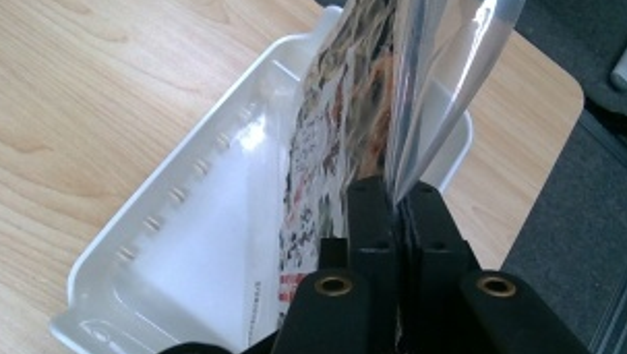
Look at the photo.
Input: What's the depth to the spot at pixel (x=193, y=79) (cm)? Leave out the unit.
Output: 35.0
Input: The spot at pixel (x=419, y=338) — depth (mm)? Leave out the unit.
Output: 79
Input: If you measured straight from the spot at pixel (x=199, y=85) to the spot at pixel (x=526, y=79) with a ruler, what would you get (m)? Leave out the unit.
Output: 0.288
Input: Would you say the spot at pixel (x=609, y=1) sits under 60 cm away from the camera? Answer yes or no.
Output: No
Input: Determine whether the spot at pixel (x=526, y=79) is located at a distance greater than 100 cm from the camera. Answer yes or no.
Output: No
